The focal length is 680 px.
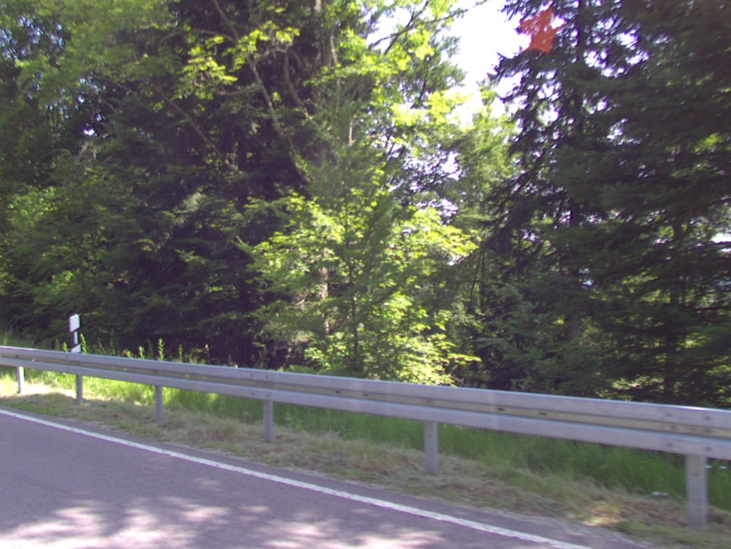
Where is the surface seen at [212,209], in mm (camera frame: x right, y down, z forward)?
(-3565, -1456, 15446)

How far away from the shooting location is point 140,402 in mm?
11150

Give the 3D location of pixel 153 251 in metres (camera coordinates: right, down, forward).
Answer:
(-4.85, -0.52, 14.98)

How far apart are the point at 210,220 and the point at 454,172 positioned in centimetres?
2393

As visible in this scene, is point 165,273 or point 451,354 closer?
point 451,354

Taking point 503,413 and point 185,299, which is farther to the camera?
point 503,413

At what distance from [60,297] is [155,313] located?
7.27m

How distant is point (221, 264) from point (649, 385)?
342 inches

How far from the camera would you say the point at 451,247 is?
18473 mm

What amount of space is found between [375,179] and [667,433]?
22182 millimetres

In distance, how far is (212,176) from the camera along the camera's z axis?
1646 centimetres

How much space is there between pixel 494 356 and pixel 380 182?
21.9 meters

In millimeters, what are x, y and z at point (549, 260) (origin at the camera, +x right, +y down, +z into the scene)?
(7112, -535, 27792)

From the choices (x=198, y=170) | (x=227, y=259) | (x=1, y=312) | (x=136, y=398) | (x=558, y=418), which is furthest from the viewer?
(x=1, y=312)

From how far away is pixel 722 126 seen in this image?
786cm

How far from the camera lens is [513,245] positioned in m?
32.7

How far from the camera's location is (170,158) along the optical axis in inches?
616

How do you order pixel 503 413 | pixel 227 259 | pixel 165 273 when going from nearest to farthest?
pixel 227 259 → pixel 165 273 → pixel 503 413

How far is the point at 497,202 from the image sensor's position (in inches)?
1244

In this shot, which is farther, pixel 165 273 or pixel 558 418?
pixel 558 418

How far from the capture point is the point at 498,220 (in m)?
32.1

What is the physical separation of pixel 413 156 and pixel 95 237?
12599 millimetres

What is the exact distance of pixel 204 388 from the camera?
7558 mm
